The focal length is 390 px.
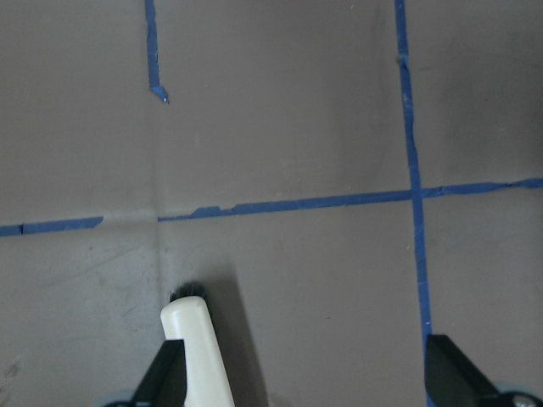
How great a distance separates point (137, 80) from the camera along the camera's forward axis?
1.341 feet

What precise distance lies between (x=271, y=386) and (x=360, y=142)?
0.266 metres

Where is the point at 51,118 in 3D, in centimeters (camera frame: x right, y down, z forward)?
(-22.8, -8.8, 40.5)

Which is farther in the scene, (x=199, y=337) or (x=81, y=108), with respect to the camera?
(x=81, y=108)

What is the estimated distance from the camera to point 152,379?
11.8 centimetres

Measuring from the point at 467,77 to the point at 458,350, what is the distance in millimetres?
373

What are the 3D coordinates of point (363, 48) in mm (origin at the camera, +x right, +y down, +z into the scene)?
(95, -164, 417)

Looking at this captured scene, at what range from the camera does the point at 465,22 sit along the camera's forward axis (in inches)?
16.56

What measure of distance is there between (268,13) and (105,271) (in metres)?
0.318

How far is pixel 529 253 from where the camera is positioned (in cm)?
41.2

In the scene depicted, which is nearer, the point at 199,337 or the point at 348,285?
the point at 199,337

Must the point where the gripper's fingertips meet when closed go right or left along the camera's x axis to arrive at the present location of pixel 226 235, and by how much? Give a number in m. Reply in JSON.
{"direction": "left", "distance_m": 0.059}

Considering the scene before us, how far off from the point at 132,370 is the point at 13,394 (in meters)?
0.123

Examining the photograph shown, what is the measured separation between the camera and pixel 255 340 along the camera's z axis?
1.322 ft

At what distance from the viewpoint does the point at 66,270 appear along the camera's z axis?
0.401 metres

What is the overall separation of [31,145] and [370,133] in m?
0.350

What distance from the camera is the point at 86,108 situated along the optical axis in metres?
0.407

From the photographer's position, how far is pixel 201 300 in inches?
14.04

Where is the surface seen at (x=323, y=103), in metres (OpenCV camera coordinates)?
(0.053, -0.105, 0.414)

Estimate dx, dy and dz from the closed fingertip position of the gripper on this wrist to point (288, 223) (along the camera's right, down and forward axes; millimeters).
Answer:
(4, -37, 248)

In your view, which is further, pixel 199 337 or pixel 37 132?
pixel 37 132

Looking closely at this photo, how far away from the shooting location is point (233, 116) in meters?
0.411

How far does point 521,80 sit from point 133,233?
0.439 meters

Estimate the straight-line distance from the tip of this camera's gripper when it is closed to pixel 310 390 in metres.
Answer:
0.278

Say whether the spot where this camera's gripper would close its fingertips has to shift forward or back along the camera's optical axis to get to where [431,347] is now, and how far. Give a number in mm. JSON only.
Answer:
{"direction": "back", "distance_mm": 19}
